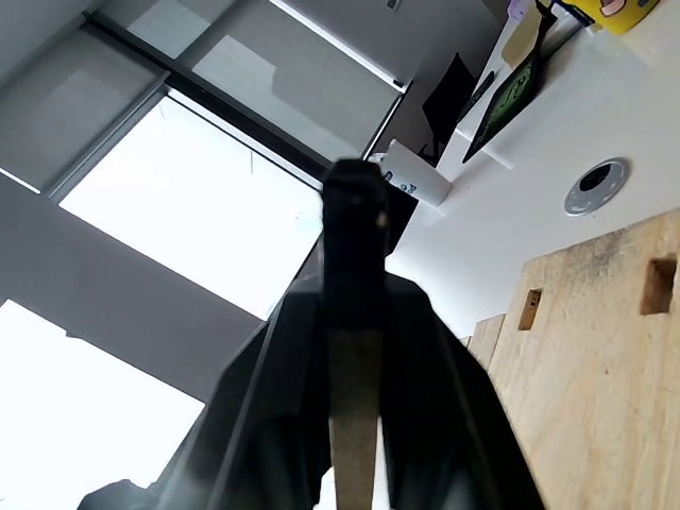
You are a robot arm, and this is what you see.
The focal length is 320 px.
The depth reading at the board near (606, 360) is 7 inches.
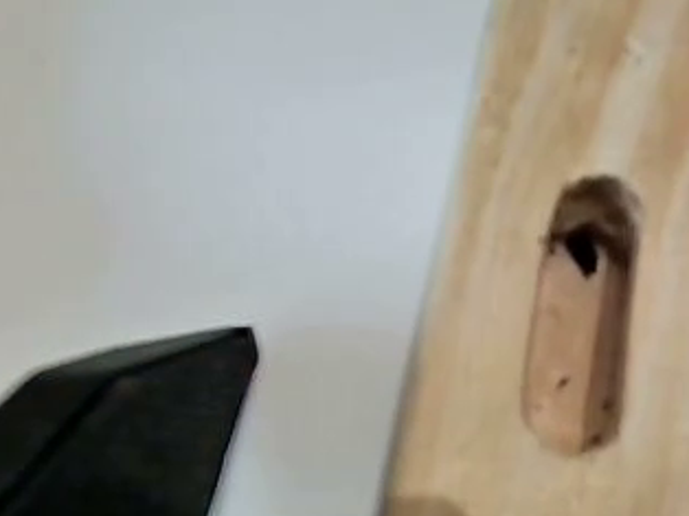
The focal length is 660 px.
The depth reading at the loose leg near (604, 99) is 3 inches.
